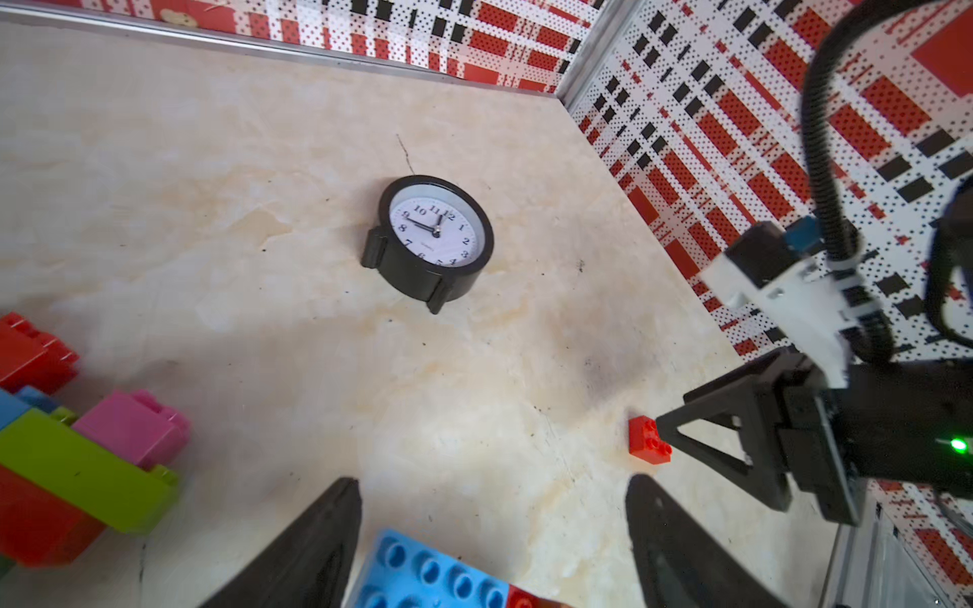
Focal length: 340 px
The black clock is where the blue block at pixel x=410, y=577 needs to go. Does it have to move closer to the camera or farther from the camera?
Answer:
Farther.
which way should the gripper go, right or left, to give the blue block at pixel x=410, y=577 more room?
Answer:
Right.
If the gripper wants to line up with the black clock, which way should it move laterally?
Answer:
Left.
